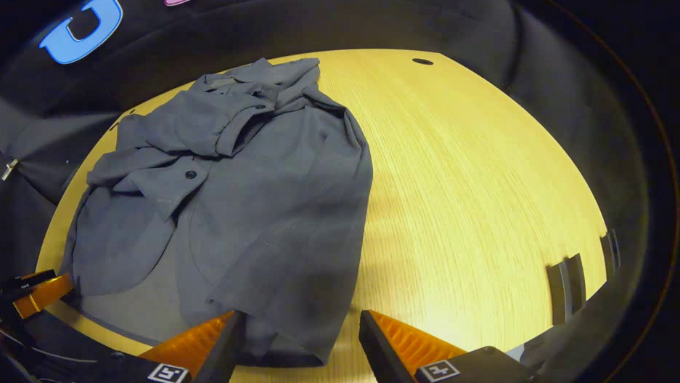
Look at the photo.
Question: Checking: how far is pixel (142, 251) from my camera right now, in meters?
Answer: 0.181 m

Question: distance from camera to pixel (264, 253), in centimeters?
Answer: 17.6 cm

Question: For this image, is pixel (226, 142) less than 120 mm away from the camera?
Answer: no

